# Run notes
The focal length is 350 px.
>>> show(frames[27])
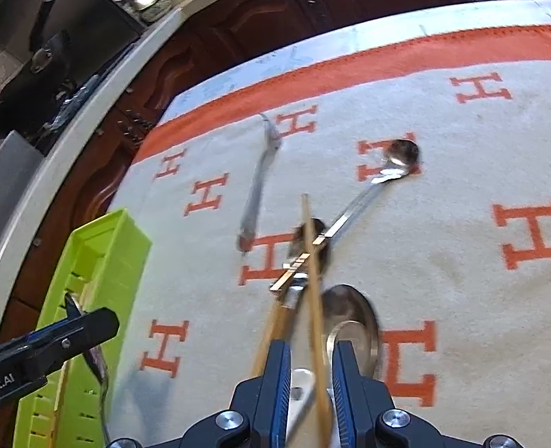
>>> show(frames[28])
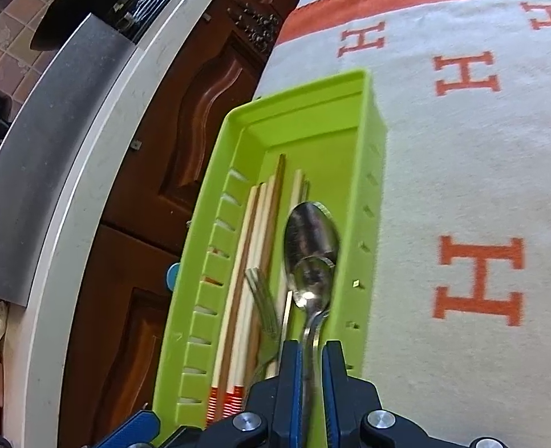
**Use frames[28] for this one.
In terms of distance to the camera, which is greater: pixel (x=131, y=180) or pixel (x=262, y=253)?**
pixel (x=131, y=180)

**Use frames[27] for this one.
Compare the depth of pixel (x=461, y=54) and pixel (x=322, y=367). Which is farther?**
pixel (x=461, y=54)

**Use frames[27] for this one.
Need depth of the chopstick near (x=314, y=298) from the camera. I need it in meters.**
0.191 m

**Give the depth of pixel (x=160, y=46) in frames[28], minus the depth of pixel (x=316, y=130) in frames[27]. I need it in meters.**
0.065 m

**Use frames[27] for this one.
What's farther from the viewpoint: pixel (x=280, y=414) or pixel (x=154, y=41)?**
pixel (x=154, y=41)

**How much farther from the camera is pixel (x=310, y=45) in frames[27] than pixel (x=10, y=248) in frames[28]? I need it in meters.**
0.165 m

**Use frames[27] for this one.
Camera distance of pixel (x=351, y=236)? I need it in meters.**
0.221 m

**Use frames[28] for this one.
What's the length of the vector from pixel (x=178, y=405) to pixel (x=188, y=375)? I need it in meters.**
0.021 m

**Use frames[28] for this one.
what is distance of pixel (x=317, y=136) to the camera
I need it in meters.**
0.256 m

